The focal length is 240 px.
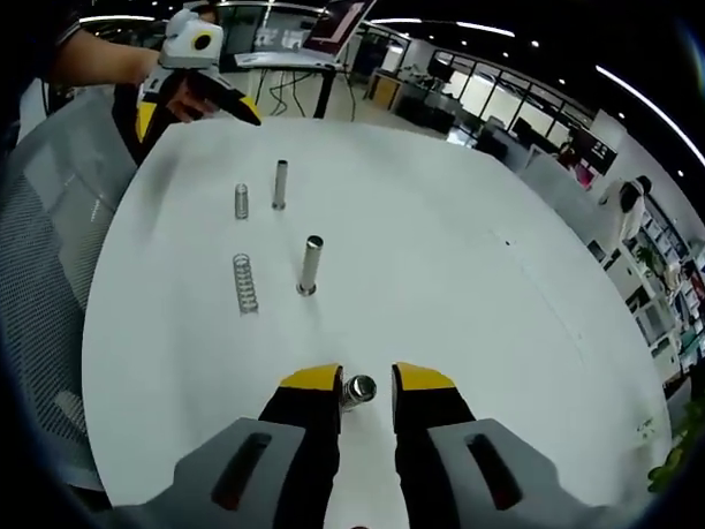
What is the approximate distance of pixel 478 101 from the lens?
4013 mm

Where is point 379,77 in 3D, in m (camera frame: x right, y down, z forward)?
(0.534, -3.866, 3.963)

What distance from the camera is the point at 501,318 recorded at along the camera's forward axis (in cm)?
24.5

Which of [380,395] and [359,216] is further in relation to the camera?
[359,216]

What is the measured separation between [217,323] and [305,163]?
0.290m

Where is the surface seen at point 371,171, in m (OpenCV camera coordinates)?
(0.032, -0.162, 0.401)

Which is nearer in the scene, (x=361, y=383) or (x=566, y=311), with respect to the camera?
(x=361, y=383)

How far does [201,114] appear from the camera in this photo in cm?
25.1

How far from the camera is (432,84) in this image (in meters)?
3.833

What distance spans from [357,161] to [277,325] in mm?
336

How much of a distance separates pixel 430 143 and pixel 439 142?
0.081 meters

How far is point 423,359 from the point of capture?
190 millimetres

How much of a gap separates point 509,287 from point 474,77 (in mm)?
6121

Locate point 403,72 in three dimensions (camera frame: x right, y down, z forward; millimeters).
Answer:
(1097, -4230, 4059)

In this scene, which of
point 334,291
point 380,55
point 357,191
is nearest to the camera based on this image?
point 334,291

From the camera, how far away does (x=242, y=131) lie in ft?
1.333

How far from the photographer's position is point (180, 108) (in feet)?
0.744

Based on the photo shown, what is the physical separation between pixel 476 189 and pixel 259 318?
53.8cm

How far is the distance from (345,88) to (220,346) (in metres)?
5.603

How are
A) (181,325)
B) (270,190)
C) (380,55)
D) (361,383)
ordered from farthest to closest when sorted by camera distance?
(380,55) → (270,190) → (181,325) → (361,383)

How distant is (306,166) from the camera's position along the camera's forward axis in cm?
35.7

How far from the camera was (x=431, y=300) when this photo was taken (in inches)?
9.33

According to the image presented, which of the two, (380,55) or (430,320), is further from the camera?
(380,55)
